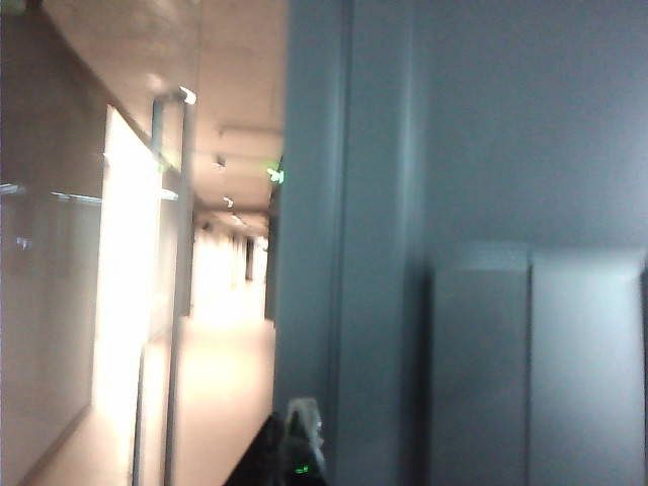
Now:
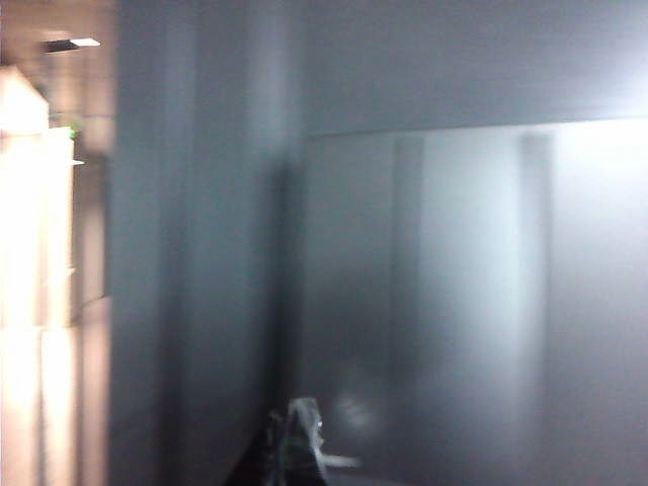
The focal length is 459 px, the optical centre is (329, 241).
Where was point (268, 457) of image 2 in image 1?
on the gripper
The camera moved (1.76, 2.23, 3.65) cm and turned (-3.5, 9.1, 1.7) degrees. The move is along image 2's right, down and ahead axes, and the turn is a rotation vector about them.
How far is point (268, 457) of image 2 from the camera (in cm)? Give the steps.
In image 1: it moves with the camera, so can't triangulate
Estimated depth ≈ 8.4 cm
